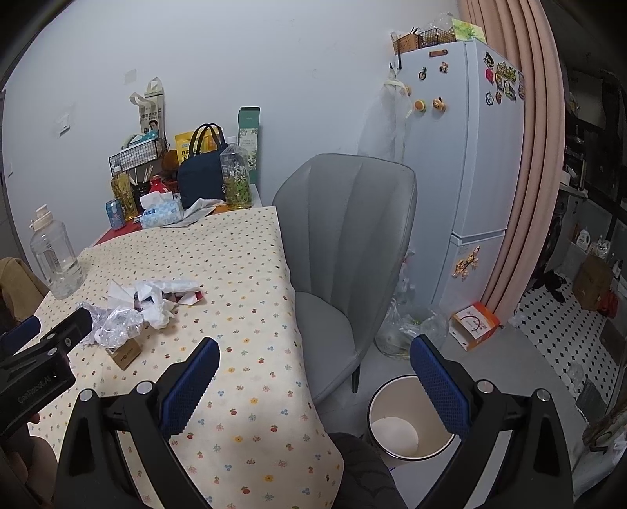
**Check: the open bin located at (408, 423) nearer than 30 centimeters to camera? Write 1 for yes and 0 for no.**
0

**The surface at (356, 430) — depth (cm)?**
approx. 79.1 centimeters

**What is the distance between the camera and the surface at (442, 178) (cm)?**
approx. 87.1 centimeters

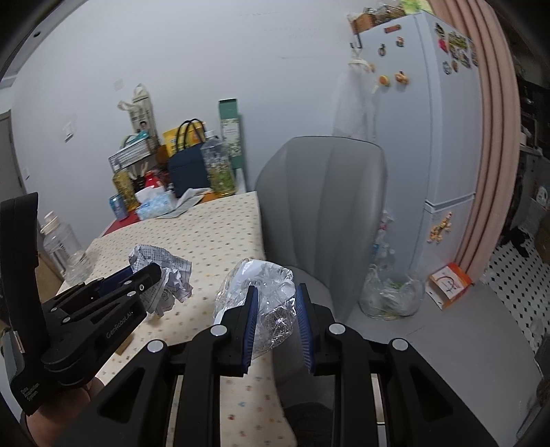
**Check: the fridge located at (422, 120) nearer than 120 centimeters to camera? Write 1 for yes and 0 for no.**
1

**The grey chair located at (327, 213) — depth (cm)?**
approx. 60.9 centimeters

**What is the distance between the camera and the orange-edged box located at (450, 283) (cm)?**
approx. 88.3 centimeters

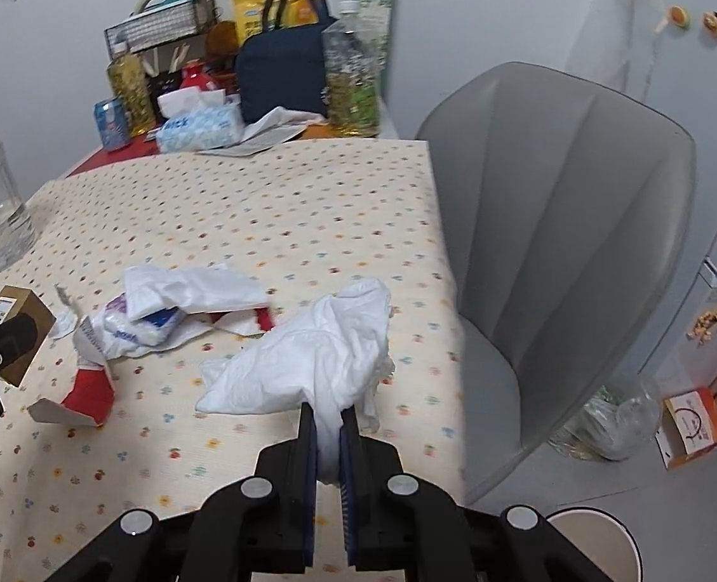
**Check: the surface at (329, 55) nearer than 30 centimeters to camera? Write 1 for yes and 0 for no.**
0

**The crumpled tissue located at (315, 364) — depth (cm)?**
approx. 12.3 centimeters

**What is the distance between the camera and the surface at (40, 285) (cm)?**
approx. 33.1 centimeters

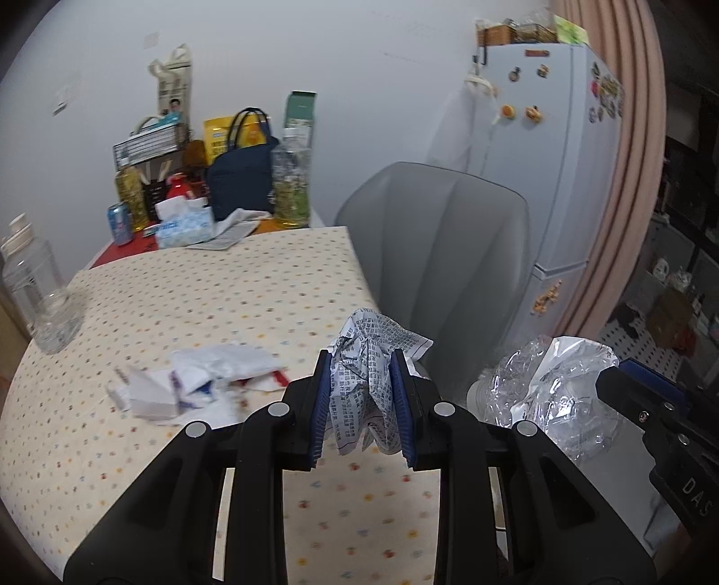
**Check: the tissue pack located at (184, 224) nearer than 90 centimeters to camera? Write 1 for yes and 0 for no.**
1

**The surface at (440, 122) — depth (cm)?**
approx. 98.5 centimeters

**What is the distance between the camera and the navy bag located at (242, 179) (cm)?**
approx. 60.2 centimeters

